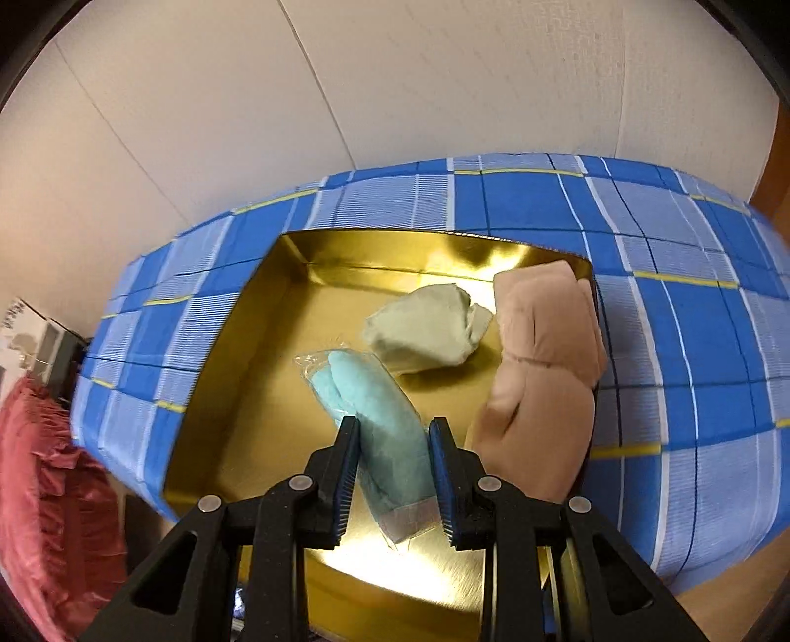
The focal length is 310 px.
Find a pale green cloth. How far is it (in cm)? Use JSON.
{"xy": [425, 331], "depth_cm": 21.6}
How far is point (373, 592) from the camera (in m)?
0.172
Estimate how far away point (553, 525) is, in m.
0.062
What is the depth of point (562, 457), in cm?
13.2
